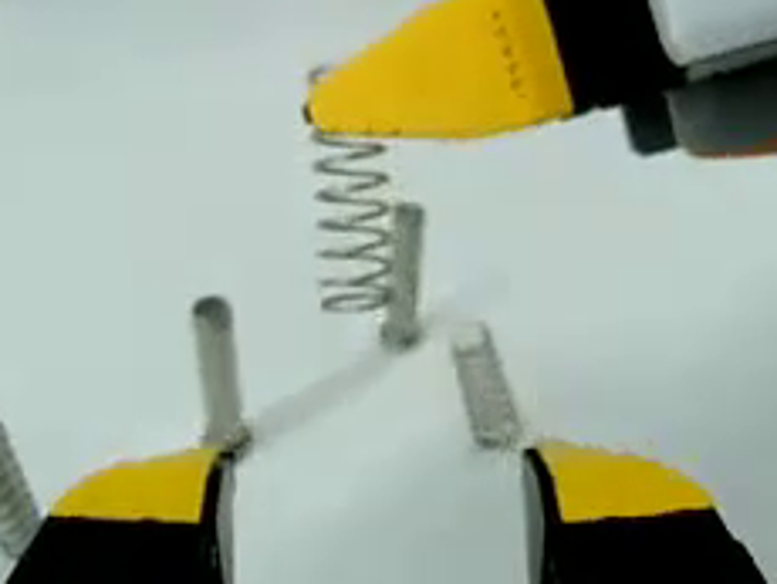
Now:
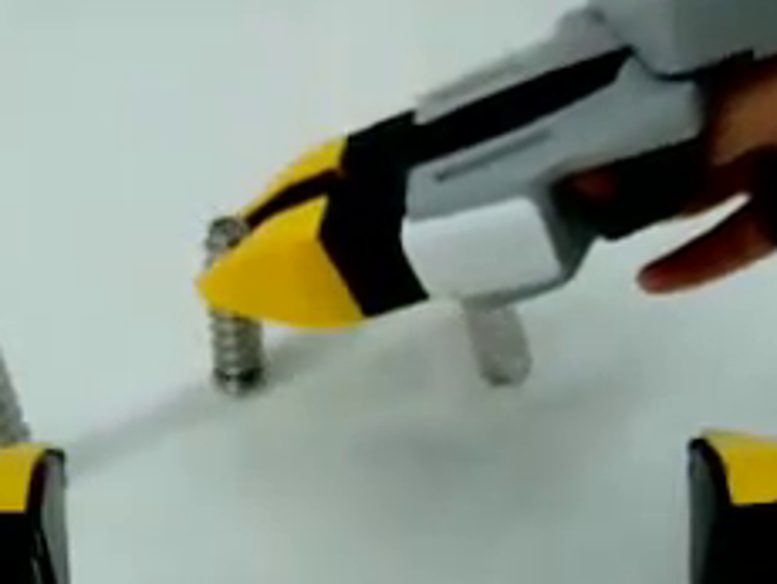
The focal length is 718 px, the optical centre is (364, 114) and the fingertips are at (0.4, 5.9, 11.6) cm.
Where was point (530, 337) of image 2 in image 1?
[515, 395]
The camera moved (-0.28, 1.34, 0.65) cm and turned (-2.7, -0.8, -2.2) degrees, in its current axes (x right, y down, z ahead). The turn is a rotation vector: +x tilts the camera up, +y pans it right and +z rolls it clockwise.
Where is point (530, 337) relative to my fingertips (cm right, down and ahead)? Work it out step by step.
In image 1: (515, 395)
Lens distortion: too large to triangulate
Estimated depth ≈ 23.8 cm
Right of the camera ≈ 5.8 cm
Down from the camera ≈ 7.8 cm
From the fingertips = (right, down, depth) - fingertips = (5.8, 7.8, 23.8) - (0.4, 5.9, 11.6) = (5.4, 1.9, 12.2) cm
Between the fingers? no
